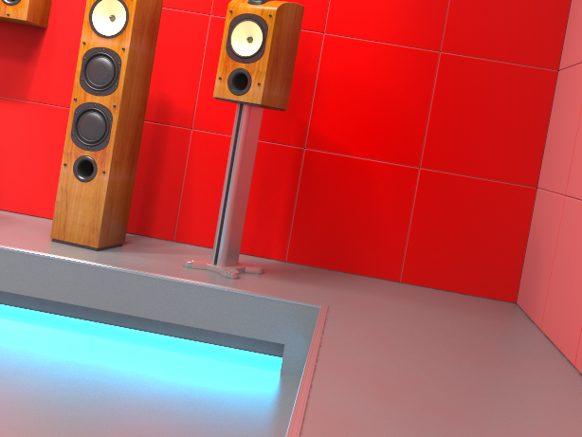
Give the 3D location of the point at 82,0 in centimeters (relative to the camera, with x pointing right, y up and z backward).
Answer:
(-91, 95, -363)

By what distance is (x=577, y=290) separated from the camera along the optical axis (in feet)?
8.85

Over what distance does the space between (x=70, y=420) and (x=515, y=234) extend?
2095 mm

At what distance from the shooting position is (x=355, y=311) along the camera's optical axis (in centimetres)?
288

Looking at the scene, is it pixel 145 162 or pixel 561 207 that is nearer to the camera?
pixel 561 207

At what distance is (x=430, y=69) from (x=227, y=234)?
3.75 feet

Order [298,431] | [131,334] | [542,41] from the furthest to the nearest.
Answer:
[542,41] → [131,334] → [298,431]

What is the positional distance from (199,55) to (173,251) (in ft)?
2.82

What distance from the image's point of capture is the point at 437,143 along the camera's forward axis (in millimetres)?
3559

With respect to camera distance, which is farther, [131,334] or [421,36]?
[421,36]

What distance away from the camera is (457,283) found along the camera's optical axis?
3608mm

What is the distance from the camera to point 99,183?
10.3 ft

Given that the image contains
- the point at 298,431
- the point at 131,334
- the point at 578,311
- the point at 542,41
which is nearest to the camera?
the point at 298,431

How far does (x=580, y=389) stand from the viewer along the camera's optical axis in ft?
7.73

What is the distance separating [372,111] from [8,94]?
1608 mm

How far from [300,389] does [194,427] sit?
1.60 ft

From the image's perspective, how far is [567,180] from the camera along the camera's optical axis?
3.05m

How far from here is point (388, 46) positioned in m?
3.54

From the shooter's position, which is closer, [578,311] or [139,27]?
[578,311]

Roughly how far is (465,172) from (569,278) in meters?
0.86

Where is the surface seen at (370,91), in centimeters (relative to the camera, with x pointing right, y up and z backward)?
(34, 54, -356)

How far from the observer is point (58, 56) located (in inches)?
144

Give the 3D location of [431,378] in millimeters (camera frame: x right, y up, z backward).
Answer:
(365, -414, -2205)
